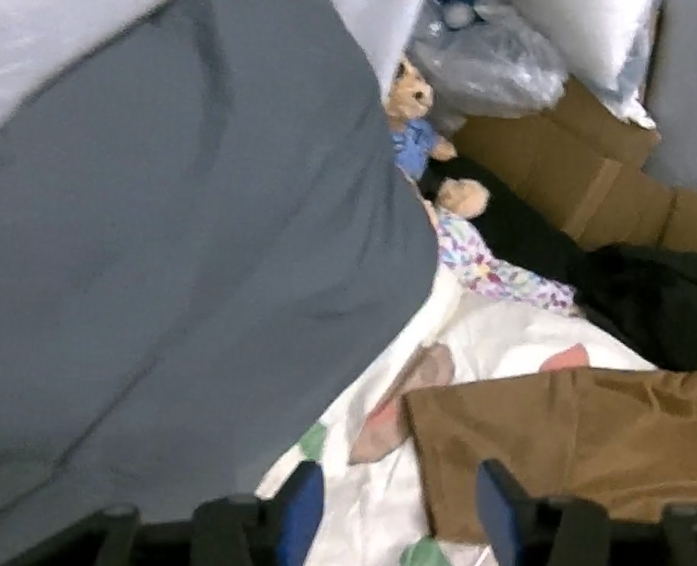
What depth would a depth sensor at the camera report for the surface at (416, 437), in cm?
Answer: 58.6
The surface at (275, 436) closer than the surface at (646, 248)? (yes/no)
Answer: Yes
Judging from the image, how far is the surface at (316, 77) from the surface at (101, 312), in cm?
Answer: 27.4
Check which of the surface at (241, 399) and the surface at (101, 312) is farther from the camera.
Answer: surface at (241, 399)
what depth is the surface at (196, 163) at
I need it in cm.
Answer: 40.1
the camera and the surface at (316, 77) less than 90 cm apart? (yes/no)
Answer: Yes
